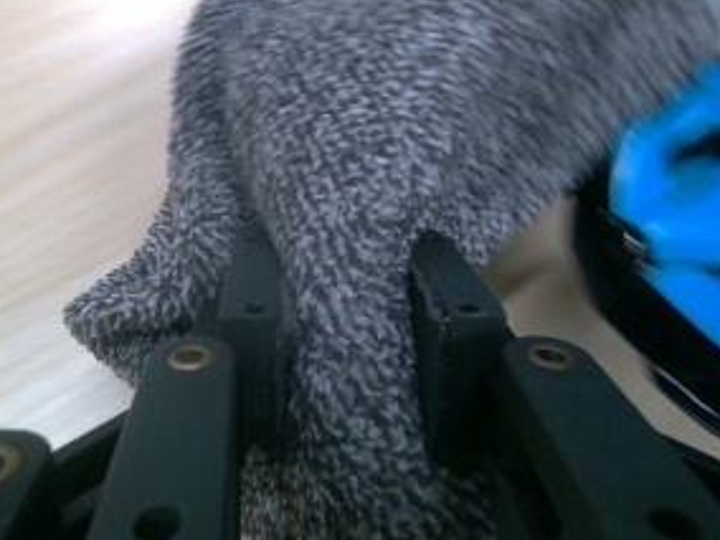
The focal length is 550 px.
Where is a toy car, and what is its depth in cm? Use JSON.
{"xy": [698, 221], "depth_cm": 9.5}
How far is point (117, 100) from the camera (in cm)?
16.9
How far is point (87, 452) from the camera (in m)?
0.07
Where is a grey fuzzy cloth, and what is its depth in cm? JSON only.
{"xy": [422, 69], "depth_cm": 9.1}
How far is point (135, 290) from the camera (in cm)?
10.1
